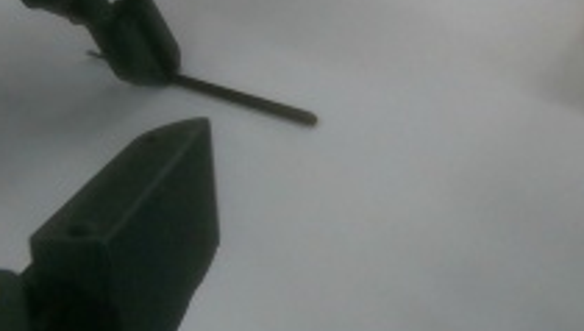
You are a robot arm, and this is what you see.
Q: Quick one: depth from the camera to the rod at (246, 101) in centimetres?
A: 28.3 cm
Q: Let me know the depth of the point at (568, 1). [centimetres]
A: 29.3 cm
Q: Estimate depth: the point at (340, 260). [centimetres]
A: 21.5 cm
